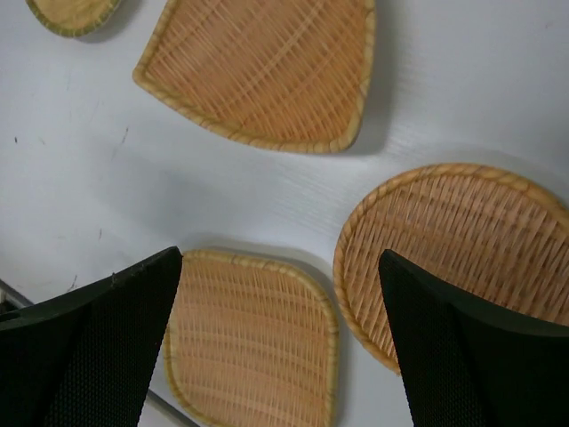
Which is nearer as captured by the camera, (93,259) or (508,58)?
(508,58)

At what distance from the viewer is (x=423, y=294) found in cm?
9.8

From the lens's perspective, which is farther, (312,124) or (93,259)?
(93,259)

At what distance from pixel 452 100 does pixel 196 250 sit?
26.9 cm

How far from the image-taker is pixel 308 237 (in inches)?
12.59

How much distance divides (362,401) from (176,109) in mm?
318

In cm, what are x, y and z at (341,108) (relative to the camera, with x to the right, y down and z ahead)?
(3.5, -7.3, 24.7)

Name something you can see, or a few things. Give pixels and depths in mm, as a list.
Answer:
- square plate (253, 342): 355 mm

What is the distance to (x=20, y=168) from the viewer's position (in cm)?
47.4

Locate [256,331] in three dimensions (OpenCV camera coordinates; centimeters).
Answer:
(-3.6, 12.1, 35.1)

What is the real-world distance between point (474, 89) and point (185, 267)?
1.004ft

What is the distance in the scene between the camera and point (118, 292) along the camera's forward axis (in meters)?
0.098

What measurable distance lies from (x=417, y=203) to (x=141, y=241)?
12.06 inches

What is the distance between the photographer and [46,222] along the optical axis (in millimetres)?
469

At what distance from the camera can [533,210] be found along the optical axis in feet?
0.766

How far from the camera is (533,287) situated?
0.794ft

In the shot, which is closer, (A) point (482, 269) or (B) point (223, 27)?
(A) point (482, 269)

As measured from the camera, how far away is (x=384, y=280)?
140 mm
